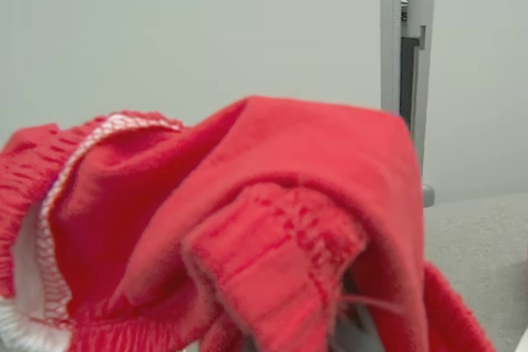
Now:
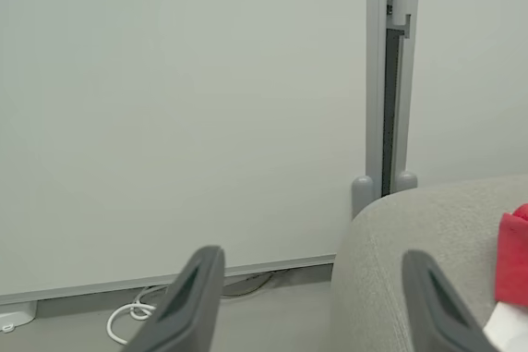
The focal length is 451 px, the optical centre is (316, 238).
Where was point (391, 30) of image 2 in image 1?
[407, 38]
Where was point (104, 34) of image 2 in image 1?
[116, 53]
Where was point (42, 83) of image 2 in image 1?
[55, 103]
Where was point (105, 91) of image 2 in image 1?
[118, 110]
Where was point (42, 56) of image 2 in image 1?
[56, 76]
